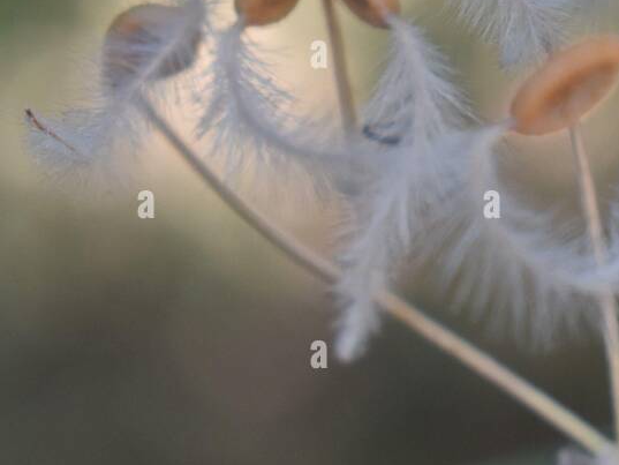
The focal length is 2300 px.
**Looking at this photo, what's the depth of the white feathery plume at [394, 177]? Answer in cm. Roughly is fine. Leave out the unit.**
11

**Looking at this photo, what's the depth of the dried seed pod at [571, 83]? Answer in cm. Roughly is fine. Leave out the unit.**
11

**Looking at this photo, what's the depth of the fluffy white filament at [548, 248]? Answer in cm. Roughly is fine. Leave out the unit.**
11

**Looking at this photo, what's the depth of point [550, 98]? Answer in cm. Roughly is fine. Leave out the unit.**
11

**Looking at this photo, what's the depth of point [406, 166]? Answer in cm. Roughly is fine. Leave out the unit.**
11

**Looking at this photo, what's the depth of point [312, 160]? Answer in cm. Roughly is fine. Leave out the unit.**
11

